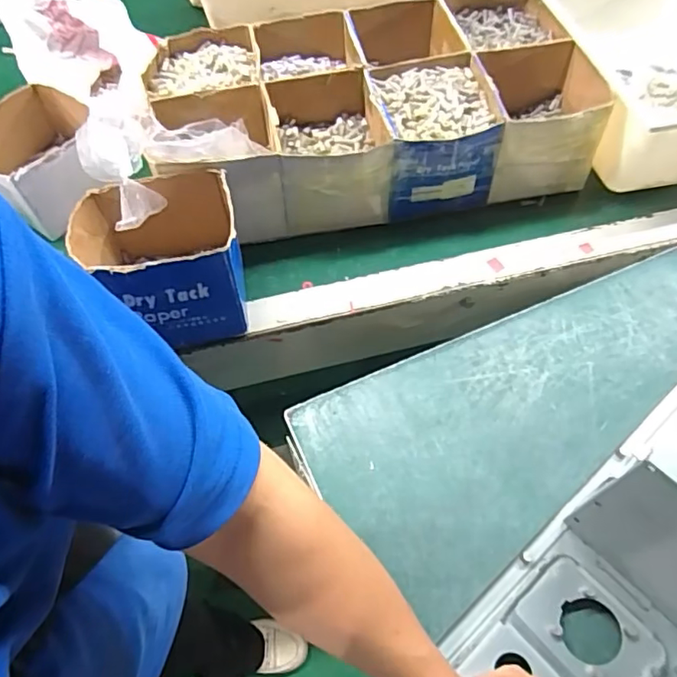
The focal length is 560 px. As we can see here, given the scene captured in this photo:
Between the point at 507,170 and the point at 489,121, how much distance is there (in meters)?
0.065

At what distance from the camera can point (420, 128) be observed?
0.615 m

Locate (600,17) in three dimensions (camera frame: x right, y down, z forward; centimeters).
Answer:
(40.3, -49.1, 86.1)

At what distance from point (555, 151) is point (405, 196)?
0.576ft

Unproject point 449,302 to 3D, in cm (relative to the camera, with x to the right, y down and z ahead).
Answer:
(12.6, -4.0, 63.1)

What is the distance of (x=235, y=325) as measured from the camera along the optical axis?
22.66 inches

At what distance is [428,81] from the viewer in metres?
0.649

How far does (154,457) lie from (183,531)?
5.1 cm

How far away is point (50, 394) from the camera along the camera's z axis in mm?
211

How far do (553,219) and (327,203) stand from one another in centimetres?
27.5

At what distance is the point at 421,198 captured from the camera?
0.651m

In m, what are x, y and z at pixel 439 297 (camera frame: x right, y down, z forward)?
(0.113, -0.046, 0.620)

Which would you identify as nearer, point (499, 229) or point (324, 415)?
point (324, 415)

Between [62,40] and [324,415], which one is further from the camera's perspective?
[62,40]

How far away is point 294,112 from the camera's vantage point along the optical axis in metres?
0.685

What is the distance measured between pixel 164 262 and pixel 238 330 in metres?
0.119

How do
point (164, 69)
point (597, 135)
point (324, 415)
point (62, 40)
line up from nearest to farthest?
1. point (324, 415)
2. point (597, 135)
3. point (164, 69)
4. point (62, 40)

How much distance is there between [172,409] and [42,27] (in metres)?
0.800

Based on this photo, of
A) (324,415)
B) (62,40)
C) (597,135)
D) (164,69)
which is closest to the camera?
(324,415)

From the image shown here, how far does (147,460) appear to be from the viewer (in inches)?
9.64

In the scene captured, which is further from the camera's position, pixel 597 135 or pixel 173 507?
pixel 597 135

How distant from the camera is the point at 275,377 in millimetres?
659

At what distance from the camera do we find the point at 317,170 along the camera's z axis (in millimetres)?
599
